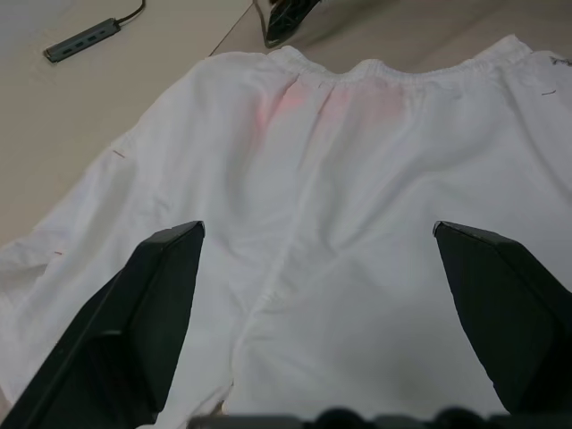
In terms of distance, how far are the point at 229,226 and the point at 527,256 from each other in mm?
192

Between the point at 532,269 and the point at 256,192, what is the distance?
7.97 inches

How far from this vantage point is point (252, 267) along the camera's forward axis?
22.4cm

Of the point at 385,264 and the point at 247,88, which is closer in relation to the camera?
the point at 385,264

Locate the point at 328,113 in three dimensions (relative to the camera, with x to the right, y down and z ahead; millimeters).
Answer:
(35, -83, 288)

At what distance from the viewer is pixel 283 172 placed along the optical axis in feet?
0.867

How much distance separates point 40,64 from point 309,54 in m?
0.423

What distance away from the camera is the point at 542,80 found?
250 mm

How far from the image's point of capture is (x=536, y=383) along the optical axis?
65 millimetres

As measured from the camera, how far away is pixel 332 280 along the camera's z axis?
211 millimetres

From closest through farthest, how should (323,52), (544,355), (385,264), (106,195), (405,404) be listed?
(544,355) → (405,404) → (385,264) → (106,195) → (323,52)

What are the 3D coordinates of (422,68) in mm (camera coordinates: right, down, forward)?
(122, -130, 310)

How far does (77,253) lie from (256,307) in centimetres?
14.7

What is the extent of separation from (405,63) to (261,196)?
19.0 cm

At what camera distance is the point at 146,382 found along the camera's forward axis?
0.065 m

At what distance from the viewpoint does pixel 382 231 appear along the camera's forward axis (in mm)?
223

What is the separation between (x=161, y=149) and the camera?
0.296 m

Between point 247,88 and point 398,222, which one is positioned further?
point 247,88

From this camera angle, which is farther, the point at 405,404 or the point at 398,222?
the point at 398,222

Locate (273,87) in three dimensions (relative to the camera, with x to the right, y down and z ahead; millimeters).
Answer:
(-10, -118, 323)

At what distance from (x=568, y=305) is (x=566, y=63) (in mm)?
265

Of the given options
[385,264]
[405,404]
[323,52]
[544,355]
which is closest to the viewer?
[544,355]

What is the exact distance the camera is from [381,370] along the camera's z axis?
174mm
